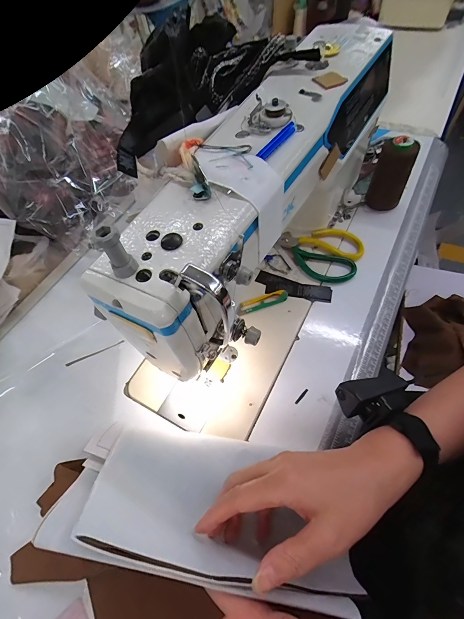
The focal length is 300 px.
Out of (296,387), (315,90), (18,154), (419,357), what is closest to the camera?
(315,90)

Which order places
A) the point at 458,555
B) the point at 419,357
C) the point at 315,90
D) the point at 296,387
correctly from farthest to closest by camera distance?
the point at 419,357 → the point at 296,387 → the point at 315,90 → the point at 458,555

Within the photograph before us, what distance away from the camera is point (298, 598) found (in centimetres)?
22.5

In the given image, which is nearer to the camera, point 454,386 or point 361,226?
point 454,386

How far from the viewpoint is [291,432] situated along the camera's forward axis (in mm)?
350

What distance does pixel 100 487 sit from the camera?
262 mm

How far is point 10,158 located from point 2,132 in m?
0.042

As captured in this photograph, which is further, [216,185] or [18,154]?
[18,154]

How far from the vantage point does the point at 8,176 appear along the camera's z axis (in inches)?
19.79

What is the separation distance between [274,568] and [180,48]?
51.9 centimetres

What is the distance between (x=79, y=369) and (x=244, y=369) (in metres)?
0.249

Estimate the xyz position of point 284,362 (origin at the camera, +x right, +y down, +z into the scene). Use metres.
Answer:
(0.071, 0.072, 0.402)

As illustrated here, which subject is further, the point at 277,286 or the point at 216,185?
the point at 277,286

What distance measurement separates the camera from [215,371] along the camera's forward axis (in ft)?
1.320

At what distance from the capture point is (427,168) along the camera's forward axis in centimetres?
57.9

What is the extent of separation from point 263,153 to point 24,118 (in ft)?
1.665

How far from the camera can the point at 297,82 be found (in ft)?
1.107

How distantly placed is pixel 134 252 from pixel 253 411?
24.7 centimetres

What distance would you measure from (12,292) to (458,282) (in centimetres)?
103.3

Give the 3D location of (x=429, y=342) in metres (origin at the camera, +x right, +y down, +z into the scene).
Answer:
(0.468, 0.080, 0.705)

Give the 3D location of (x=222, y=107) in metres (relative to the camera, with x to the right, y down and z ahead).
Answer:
(-0.013, -0.270, 0.405)

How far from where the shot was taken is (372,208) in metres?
0.543

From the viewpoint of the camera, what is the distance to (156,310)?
19.8 cm
